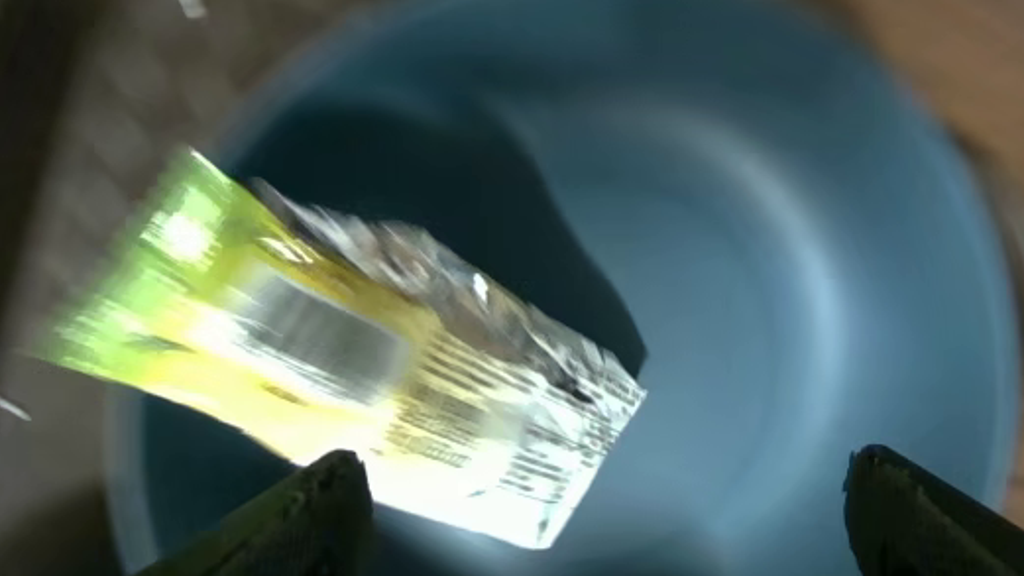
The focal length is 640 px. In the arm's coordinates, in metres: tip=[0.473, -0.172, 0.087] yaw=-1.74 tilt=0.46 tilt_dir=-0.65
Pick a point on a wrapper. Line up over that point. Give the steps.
Wrapper: at (362, 374)
Going straight down, the gripper lands at: (547, 392)
Error right in the picture ≈ -0.037 m
Error up in the picture ≈ 0.010 m
Picture right, in the arm's axes = (cos(yaw), sin(yaw)) = (cos(-1.74), sin(-1.74)) = (-0.168, -0.986)
Picture up, in the arm's axes = (-sin(yaw), cos(yaw)) = (0.986, -0.168)
Move = error right × picture right + error up × picture up = -0.037 × (-0.168, -0.986) + 0.010 × (0.986, -0.168) = (0.016, 0.035) m
Goal = tip + move = (0.473, -0.172) + (0.016, 0.035) = (0.489, -0.137) m
Length of the move = √(0.016² + 0.035²) = 0.038 m
Lined up to begin with (within 0.02 m)? 0.038 ≥ 0.02, so no
